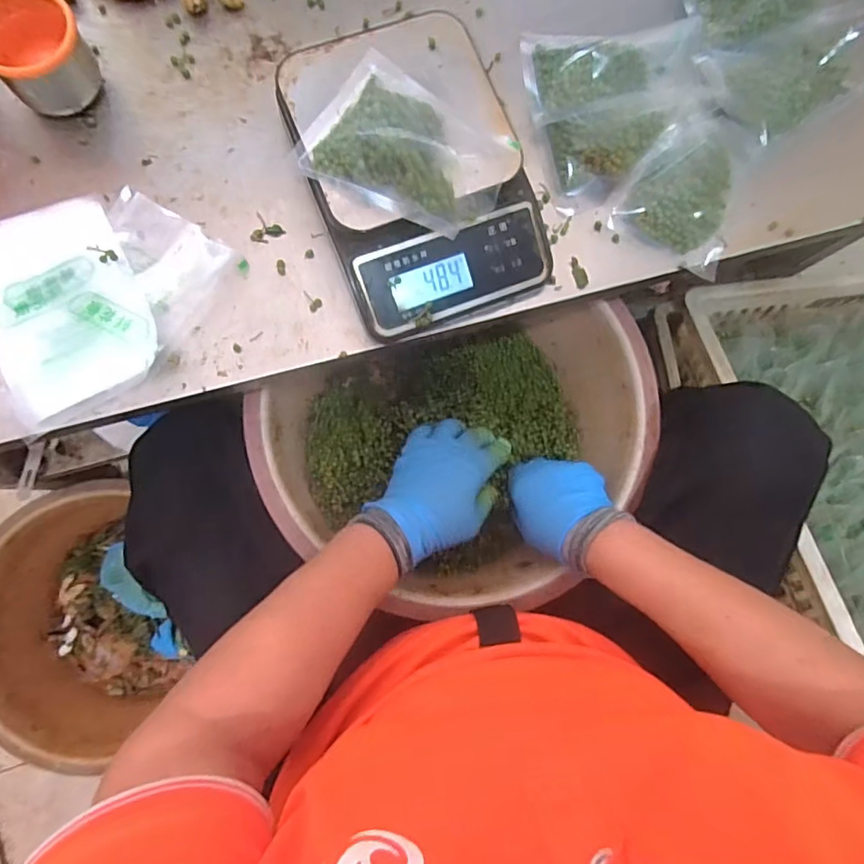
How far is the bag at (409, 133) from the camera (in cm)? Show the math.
Edge pixels: (328, 105), (491, 211)
Actual size ~ 13.2 cm
Size in the image = sqrt((491 - 328)**2 + (211 - 105)**2) = 194 px
Focal length ~ 550 px
Distance = focal length * actual size / size in the image = 550 * 13.2 / 194 = 37.4 cm
